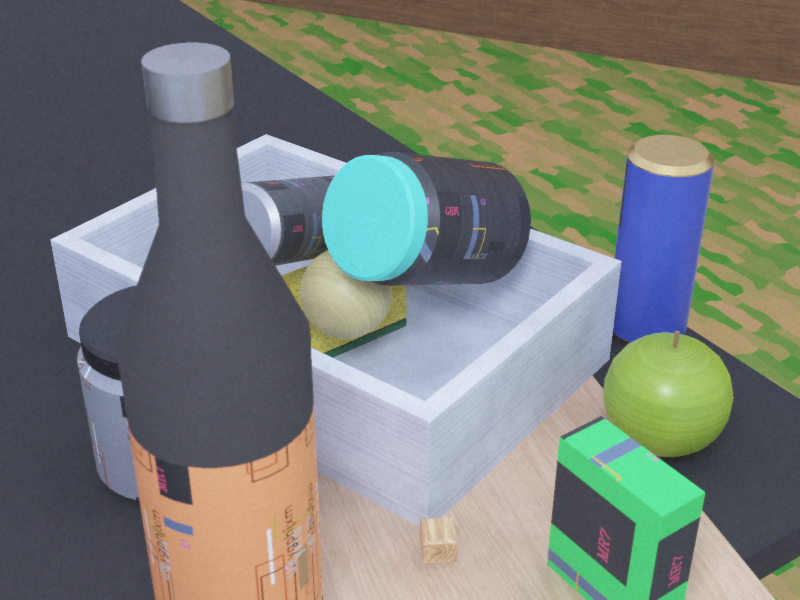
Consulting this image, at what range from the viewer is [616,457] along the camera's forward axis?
552 mm

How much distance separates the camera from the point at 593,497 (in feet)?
1.83

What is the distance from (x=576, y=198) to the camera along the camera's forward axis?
2.90 meters

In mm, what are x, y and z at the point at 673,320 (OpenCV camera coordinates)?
(178, 13, 765)

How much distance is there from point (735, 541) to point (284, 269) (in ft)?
1.24

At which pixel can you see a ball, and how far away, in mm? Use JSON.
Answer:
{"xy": [341, 300], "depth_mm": 698}

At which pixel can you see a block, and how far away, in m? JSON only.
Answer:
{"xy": [438, 540], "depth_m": 0.606}

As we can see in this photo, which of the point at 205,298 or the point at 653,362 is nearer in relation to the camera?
the point at 205,298

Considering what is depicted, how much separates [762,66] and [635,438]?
310.5 cm

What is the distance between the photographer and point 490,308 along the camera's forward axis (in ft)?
2.62

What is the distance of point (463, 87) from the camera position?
3.48 meters

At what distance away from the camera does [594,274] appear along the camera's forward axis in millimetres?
714

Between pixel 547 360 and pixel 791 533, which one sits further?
pixel 547 360

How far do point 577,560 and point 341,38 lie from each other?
339.2 centimetres

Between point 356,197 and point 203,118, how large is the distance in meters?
0.27

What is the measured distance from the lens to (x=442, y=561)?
613 millimetres

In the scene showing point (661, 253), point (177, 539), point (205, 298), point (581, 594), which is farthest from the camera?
point (661, 253)

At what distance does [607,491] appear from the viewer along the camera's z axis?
548 millimetres

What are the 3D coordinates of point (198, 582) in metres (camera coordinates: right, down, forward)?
(-0.084, 0.117, 0.487)
